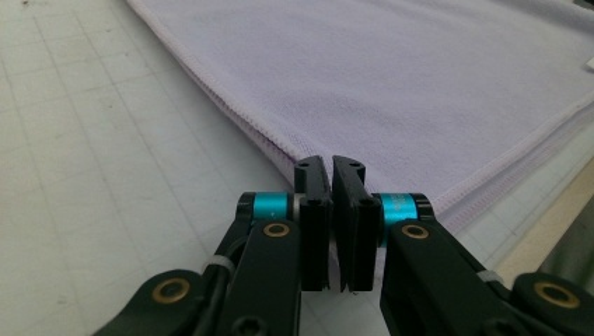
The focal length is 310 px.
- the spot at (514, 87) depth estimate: 21.4 cm
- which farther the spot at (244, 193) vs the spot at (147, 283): The spot at (244, 193)
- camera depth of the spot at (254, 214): 8.3 cm
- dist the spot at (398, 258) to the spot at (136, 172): 10.7 cm
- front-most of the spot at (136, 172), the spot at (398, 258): The spot at (398, 258)
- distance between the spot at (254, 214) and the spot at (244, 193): 0.7 cm
